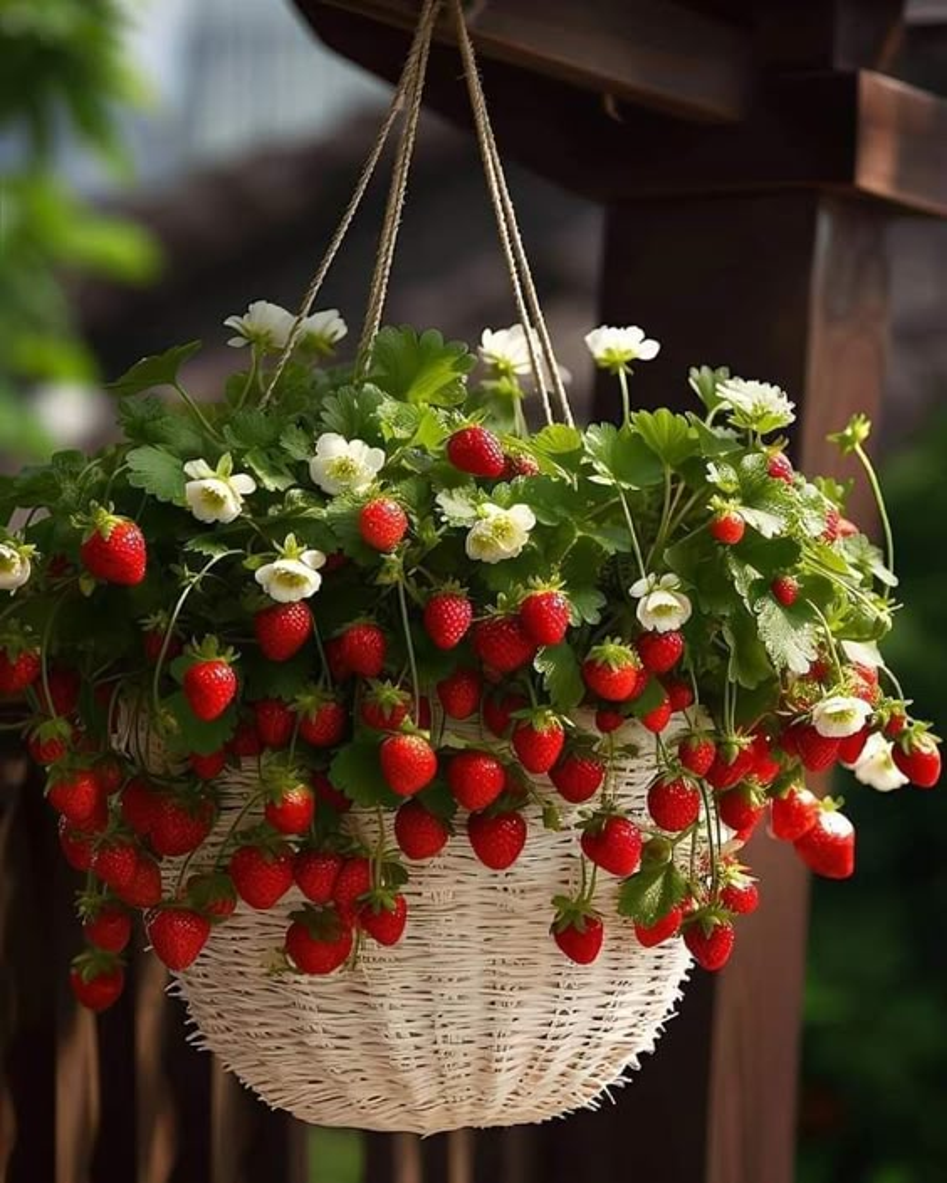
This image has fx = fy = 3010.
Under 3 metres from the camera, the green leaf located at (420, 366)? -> yes
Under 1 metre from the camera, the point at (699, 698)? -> no
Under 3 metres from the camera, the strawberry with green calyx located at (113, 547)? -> yes
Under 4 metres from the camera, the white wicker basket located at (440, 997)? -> yes
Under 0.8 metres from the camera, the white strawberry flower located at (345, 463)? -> no
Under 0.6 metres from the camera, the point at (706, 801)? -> no
